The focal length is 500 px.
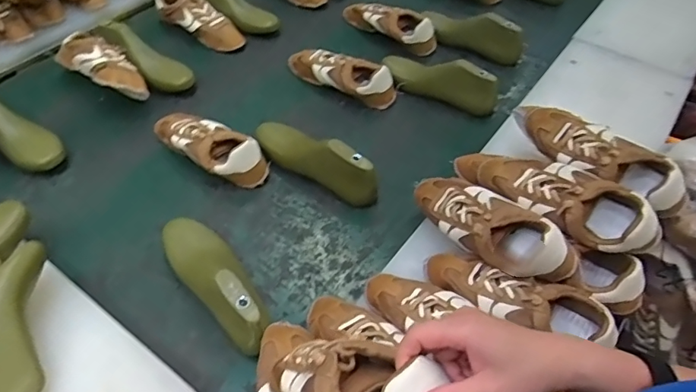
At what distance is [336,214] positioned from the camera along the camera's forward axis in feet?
2.663

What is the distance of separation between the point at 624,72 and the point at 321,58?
621 mm

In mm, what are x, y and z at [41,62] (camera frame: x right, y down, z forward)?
(-632, -276, 1027)

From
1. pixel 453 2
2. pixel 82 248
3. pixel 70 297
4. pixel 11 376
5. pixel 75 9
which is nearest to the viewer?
pixel 11 376

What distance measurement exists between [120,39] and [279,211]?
49.5 cm

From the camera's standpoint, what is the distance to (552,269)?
61.8 centimetres

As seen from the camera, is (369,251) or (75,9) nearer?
(369,251)

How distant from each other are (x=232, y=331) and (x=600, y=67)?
2.923 feet

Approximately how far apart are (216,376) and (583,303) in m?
0.464

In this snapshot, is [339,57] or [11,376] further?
[339,57]

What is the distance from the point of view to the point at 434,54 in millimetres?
1109

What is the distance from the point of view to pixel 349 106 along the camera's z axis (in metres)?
0.975

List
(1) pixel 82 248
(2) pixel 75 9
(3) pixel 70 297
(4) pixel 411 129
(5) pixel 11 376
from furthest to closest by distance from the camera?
(2) pixel 75 9
(4) pixel 411 129
(1) pixel 82 248
(3) pixel 70 297
(5) pixel 11 376

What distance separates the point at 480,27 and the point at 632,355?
868mm

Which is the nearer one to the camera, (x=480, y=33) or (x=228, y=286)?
(x=228, y=286)

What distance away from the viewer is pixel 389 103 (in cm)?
96.0

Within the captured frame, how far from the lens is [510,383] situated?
1.107ft

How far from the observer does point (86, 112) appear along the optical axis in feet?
3.077

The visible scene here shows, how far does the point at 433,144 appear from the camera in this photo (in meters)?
0.956

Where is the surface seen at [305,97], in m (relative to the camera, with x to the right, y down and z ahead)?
(-0.086, -0.201, 1.020)

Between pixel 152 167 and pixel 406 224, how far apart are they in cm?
43.6

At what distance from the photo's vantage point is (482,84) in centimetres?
92.9

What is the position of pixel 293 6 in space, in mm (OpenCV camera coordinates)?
(-134, -465, 1235)
